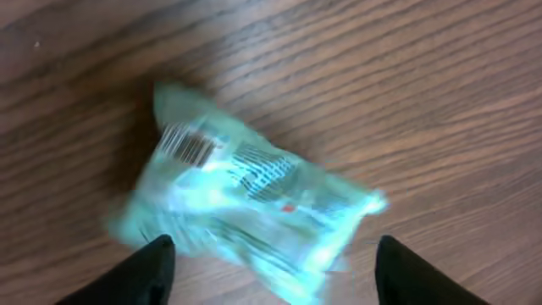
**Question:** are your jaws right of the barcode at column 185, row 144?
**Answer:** yes

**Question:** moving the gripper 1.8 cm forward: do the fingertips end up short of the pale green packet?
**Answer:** yes

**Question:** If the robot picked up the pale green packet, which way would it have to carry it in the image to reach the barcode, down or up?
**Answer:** up

